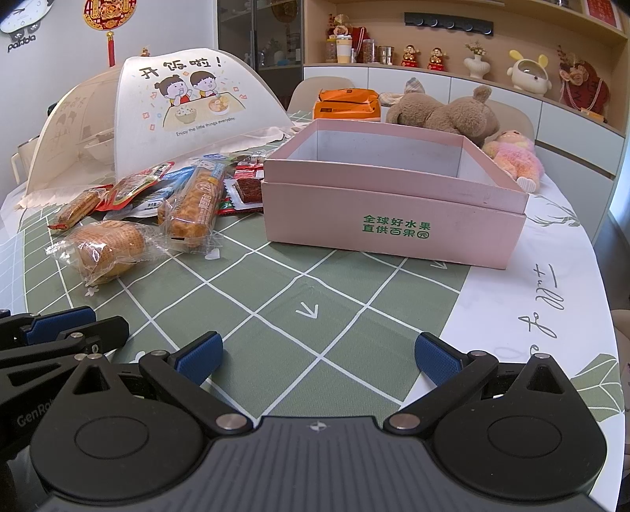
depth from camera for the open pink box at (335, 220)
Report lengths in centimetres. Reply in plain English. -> In camera coordinates, the open pink box at (335, 220) has a depth of 21.2 centimetres.
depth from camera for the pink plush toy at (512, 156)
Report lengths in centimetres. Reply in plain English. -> In camera coordinates, the pink plush toy at (512, 156) has a depth of 36.5 centimetres.
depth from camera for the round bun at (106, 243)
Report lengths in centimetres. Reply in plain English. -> In camera coordinates, the round bun at (106, 243) has a depth of 17.9 centimetres.
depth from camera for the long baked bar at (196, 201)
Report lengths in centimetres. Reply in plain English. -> In camera coordinates, the long baked bar at (196, 201) has a depth of 23.4 centimetres.
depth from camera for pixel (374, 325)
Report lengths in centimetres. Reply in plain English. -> In camera coordinates, pixel (374, 325) has a depth of 16.8 centimetres.
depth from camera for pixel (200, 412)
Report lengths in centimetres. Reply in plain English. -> In camera coordinates, pixel (200, 412) has a depth of 5.7 centimetres.
